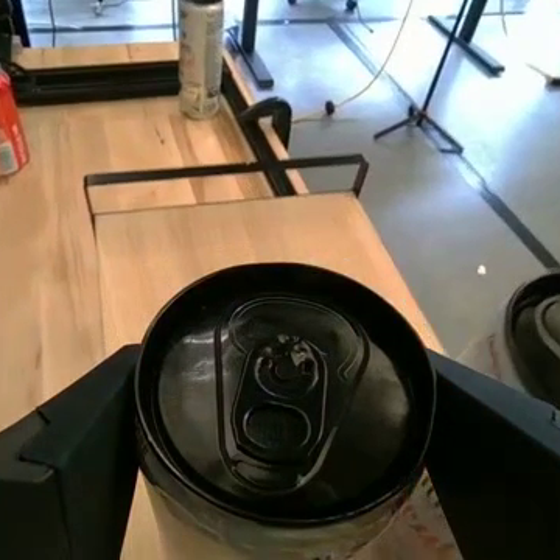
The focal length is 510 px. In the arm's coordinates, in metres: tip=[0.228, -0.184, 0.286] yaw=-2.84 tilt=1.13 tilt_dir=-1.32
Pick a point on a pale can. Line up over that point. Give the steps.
Pale can: pixel (282, 408)
Spot straight below the gripper: (290, 365)
Offset right in the picture ≈ -0.004 m
Offset up in the picture ≈ -0.017 m
Picture right, in the arm's axes = (cos(yaw), sin(yaw)) = (cos(-2.84), sin(-2.84)) = (-0.955, -0.297)
Picture up, in the arm's axes = (-sin(yaw), cos(yaw)) = (0.297, -0.955)
Move = offset right × picture right + offset up × picture up = -0.004 × (-0.955, -0.297) + (-0.017) × (0.297, -0.955) = (-0.001, 0.017) m
New position = tip + move = (0.228, -0.184) + (-0.001, 0.017) = (0.227, -0.167) m
Length of the move = √((-0.001)² + 0.017²) = 0.017 m
Lined up to begin with (within 0.02 m)? 0.017 < 0.02, so yes
